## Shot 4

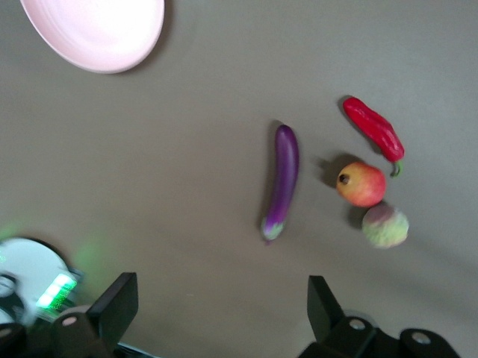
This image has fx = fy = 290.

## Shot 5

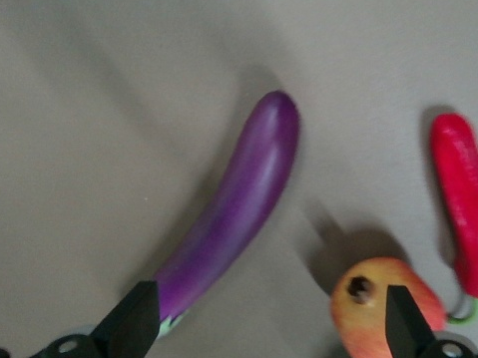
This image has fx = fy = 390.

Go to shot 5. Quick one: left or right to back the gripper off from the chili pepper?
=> left
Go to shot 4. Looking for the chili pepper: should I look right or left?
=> right
